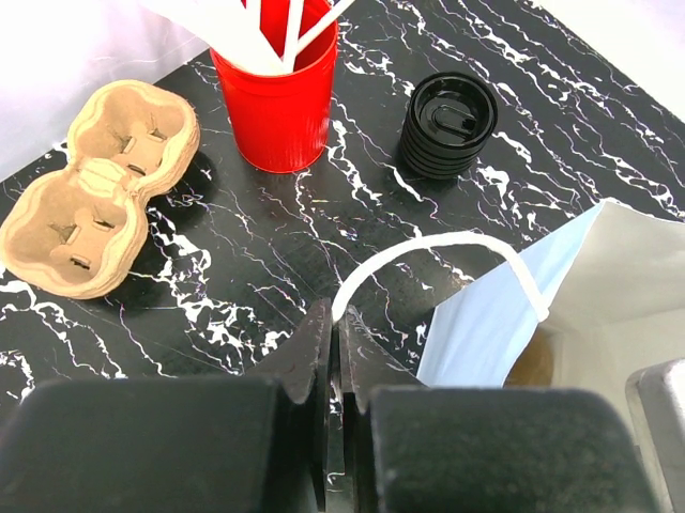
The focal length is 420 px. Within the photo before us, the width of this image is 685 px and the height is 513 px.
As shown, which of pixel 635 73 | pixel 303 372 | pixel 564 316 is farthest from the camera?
pixel 635 73

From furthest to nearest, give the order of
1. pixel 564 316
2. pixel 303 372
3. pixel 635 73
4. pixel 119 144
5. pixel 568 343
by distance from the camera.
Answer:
pixel 635 73 → pixel 119 144 → pixel 568 343 → pixel 564 316 → pixel 303 372

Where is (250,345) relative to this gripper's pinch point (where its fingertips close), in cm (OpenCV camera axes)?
(-9.0, 6.5, 26.2)

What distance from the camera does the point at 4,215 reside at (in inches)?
16.66

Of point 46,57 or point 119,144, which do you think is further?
point 119,144

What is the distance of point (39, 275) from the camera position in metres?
0.346

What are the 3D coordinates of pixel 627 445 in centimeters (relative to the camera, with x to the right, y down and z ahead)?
(2.2, 1.4, 3.2)

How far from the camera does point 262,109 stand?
14.19 inches

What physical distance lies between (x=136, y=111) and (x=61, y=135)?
0.315ft

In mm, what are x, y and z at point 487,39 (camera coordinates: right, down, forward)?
(191, -295, 551)

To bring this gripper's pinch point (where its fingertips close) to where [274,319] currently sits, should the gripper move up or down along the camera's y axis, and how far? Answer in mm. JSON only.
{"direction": "down", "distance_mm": 40}

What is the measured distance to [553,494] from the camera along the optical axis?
0.029m

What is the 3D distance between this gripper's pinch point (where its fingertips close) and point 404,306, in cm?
29.7

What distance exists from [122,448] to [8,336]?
0.475m

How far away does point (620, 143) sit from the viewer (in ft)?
1.720

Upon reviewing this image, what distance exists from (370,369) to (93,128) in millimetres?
419

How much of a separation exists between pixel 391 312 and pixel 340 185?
0.152 metres

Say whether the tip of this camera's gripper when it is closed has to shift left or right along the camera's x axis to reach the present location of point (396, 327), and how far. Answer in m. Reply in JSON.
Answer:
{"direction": "right", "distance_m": 0.056}

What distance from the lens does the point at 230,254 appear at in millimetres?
435

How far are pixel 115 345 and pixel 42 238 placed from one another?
11.8 centimetres

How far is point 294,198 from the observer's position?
18.11 inches

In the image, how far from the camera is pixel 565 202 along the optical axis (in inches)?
19.39

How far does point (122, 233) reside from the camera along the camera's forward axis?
1.188 ft

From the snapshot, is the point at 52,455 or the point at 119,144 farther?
the point at 119,144

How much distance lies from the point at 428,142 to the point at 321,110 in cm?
10.9

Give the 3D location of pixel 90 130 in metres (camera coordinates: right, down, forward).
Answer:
(-0.240, -0.123, 0.391)

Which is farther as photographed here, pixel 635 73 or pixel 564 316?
pixel 635 73
